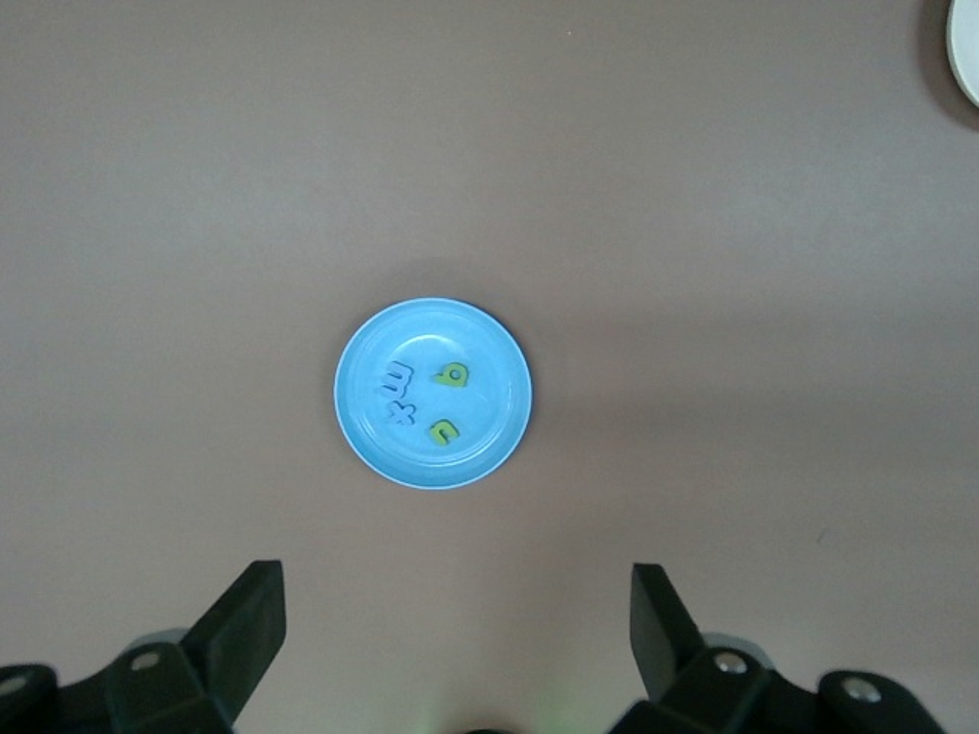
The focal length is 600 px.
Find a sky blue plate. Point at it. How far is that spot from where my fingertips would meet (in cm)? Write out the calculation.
Where the fingertips would meet: at (457, 597), depth ≈ 16.4 cm
Sky blue plate: at (433, 396), depth ≈ 62.2 cm
Forward = object depth - fingertip depth = 62.2 - 16.4 = 45.8 cm
Right of the fingertips ≈ -5.3 cm
Down from the fingertips ≈ -3.8 cm
Total distance = √(forward² + right² + down²) = √(45.8² + (-5.3)² + (-3.8)²) = 46.3 cm
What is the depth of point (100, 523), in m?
0.65
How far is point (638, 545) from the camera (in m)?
0.66
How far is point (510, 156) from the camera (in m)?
0.58
